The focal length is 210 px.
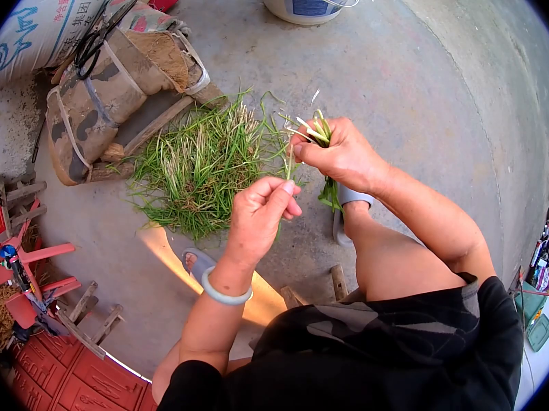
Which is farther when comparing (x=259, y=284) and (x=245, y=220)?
(x=259, y=284)

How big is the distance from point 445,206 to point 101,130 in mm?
580

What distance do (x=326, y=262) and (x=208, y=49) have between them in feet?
2.338

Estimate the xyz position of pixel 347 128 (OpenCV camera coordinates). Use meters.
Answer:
(0.079, -0.083, 0.207)

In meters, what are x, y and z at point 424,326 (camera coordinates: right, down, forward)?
(0.131, 0.106, 0.125)

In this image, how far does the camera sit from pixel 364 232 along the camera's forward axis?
380 millimetres

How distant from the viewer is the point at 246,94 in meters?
0.470

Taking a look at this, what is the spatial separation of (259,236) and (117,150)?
430 mm

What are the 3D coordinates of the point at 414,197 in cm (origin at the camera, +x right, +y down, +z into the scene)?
(16.8, -0.8, 21.2)

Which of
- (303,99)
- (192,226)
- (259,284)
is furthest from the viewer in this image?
(259,284)

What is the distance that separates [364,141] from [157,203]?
596 millimetres

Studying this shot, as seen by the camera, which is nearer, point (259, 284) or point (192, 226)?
point (192, 226)

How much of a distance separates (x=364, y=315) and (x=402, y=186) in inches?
5.93

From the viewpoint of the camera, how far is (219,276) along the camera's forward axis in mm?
257

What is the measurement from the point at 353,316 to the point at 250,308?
1.971 ft

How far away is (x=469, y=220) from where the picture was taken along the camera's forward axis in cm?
19.1

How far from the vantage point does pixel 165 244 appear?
0.638 m

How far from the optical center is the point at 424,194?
211 millimetres

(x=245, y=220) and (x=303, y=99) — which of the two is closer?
(x=245, y=220)

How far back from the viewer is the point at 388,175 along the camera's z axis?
0.696ft

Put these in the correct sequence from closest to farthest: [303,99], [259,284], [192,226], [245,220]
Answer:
1. [245,220]
2. [303,99]
3. [192,226]
4. [259,284]

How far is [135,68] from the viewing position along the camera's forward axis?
23.8 cm

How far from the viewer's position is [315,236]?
0.609m
